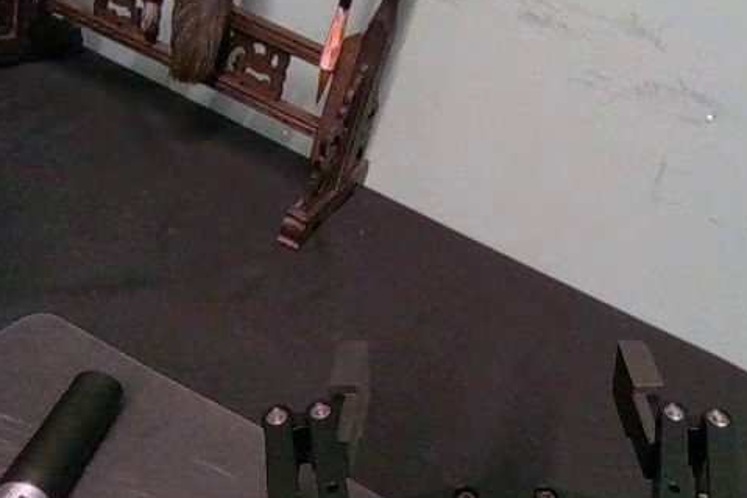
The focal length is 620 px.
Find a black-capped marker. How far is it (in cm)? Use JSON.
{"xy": [46, 461], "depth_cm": 19.8}
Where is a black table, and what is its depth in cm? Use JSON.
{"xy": [205, 230], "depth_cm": 34.9}
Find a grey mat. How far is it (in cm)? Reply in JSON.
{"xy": [164, 448], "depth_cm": 23.3}
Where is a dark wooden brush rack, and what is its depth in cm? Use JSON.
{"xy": [367, 89], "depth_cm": 35.9}
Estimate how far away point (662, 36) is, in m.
0.354
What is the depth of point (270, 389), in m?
0.273
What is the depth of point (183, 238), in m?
0.336
